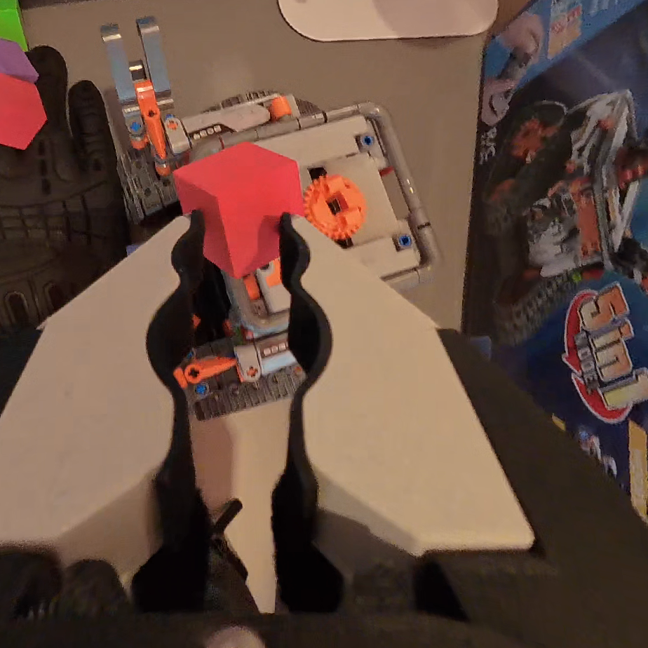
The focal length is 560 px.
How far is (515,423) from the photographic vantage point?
0.275 feet

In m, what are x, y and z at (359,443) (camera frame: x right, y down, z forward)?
(0.004, 0.015, 0.077)

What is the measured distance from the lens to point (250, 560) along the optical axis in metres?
0.33

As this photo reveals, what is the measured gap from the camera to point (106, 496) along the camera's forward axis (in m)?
0.07

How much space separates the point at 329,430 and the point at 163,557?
23.8 centimetres

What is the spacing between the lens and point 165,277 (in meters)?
0.10

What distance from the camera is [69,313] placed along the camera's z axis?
0.301 ft

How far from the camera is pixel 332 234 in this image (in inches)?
9.72

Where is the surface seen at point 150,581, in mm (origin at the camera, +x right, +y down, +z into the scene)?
(-86, 123, 276)

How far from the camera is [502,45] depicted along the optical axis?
15.56 inches

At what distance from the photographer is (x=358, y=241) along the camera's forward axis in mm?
255

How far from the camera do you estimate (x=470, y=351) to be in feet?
0.31

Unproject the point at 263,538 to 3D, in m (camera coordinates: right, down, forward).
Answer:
(-0.038, 0.121, 0.335)
